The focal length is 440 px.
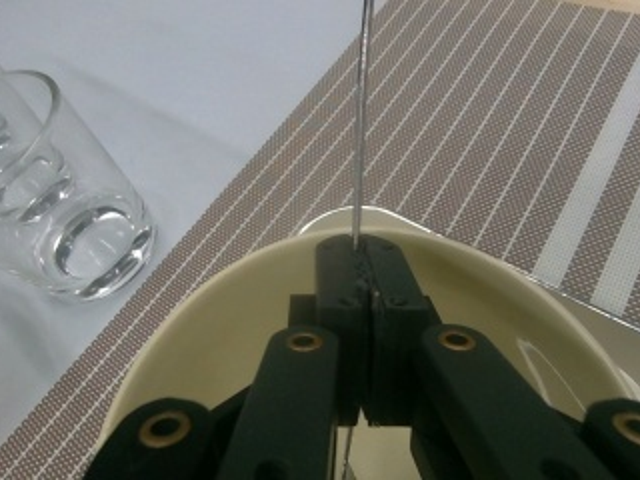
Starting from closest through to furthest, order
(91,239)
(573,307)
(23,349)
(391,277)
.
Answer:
(391,277) < (573,307) < (91,239) < (23,349)

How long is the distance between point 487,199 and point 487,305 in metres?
0.094

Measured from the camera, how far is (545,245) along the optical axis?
18.2cm

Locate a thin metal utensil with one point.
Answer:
(361, 121)

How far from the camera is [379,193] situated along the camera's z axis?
8.35 inches

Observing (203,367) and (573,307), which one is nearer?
(203,367)

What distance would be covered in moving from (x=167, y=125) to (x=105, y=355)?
14.7 centimetres

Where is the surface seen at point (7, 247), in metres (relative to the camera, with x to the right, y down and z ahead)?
(-0.121, 0.003, 0.165)

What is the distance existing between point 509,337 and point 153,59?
0.306 m

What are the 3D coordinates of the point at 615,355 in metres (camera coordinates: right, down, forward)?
(0.100, 0.039, 0.148)

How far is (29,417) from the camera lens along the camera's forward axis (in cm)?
18.6

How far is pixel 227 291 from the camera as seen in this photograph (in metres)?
0.123

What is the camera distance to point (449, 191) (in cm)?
20.5

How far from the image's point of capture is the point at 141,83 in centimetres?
30.1

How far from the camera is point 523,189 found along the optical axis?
19.8 cm

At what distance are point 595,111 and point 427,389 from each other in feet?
0.672

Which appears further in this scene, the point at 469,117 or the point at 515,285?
the point at 469,117

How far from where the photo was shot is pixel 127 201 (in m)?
0.199
